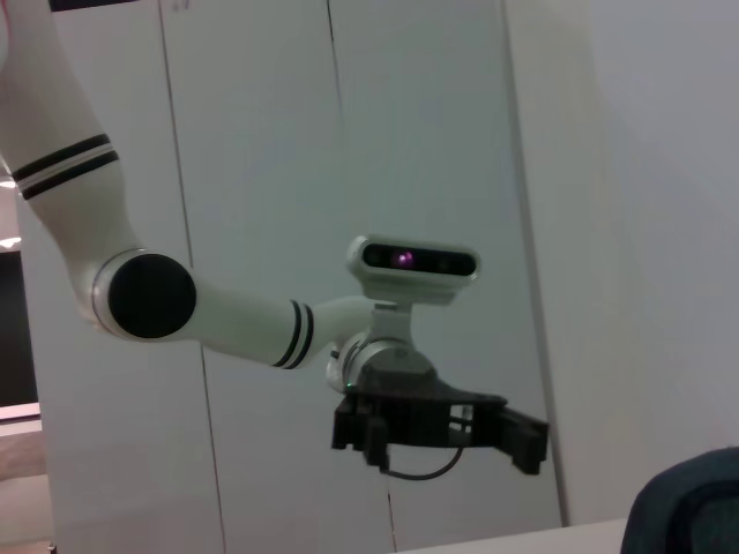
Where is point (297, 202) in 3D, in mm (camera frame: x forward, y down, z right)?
(1470, -162, -168)

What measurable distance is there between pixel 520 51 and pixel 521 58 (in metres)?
0.01

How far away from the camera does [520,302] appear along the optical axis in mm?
1440

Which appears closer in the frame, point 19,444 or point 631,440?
point 631,440

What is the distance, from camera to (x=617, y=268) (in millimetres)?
1050

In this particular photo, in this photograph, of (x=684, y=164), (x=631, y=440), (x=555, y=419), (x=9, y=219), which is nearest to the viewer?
(x=684, y=164)

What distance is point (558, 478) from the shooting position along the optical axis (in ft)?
4.76

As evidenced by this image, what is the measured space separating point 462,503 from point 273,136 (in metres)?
0.86

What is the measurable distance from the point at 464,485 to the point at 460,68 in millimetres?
860

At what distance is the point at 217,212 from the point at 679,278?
3.093 ft

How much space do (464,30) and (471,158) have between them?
260mm

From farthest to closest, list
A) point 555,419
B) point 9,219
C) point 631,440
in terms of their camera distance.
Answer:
1. point 9,219
2. point 555,419
3. point 631,440

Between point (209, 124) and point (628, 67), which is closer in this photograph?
point (628, 67)

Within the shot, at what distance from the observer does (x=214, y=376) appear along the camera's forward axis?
1.49 meters

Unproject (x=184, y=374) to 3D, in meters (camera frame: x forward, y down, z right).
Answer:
(1.489, 0.202, -0.409)

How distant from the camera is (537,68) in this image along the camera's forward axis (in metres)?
1.27

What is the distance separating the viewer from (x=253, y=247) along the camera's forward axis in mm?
1476

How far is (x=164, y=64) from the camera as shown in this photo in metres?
1.48

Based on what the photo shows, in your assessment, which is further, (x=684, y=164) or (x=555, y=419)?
(x=555, y=419)

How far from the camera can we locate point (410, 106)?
1.45m

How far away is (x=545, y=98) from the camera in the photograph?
4.114ft

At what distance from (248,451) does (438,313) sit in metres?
0.50

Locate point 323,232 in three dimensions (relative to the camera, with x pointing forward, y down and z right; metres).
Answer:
(1.468, -0.099, -0.112)
